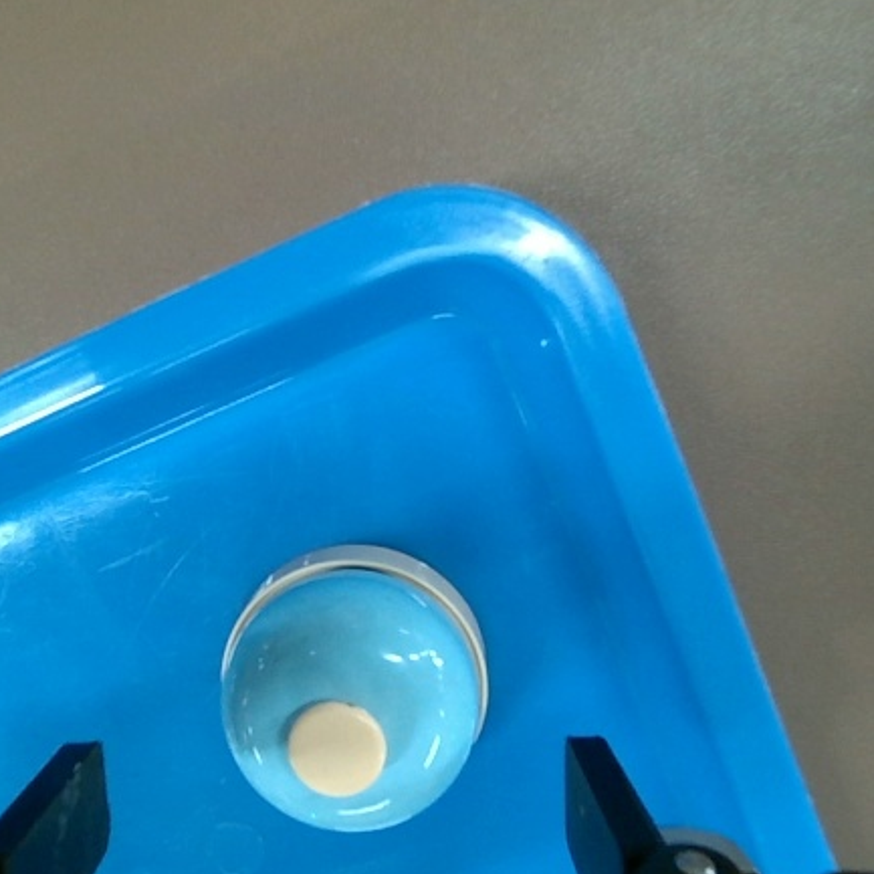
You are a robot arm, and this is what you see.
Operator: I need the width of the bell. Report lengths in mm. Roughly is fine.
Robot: That'd be about 60 millimeters.
